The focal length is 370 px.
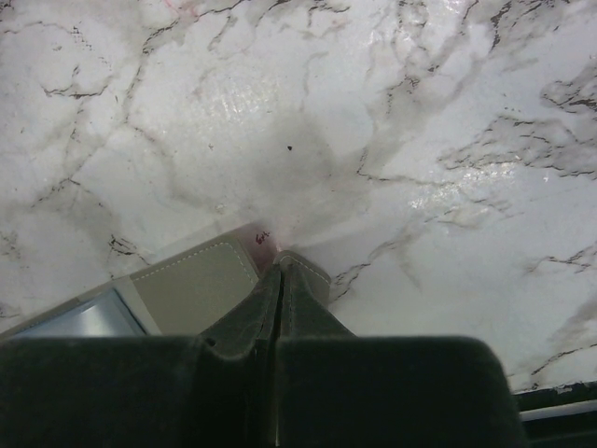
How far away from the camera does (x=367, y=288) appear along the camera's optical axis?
0.532 feet

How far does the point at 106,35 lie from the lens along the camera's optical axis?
146 millimetres

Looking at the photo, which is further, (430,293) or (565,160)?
(430,293)

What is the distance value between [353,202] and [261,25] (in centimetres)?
7.6

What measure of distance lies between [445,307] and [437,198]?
0.05 meters

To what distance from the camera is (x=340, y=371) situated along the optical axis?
0.03 m

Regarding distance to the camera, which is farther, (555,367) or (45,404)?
(555,367)

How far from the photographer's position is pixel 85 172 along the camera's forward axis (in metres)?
0.17

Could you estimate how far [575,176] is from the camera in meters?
0.14

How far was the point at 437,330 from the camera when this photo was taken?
0.536 ft

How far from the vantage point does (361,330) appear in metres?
0.17

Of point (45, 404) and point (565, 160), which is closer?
point (45, 404)

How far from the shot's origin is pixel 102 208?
0.17 meters

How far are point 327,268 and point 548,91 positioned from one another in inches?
4.22

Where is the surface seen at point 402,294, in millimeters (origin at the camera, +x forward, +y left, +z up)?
(161, -45, -30)

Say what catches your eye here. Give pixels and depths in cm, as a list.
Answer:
- marble table (373,140): 14.4 cm
- card holder (191,285): 16.6 cm

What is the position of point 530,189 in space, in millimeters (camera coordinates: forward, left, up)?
(141, -89, 14)

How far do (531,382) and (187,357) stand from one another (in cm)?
18.4
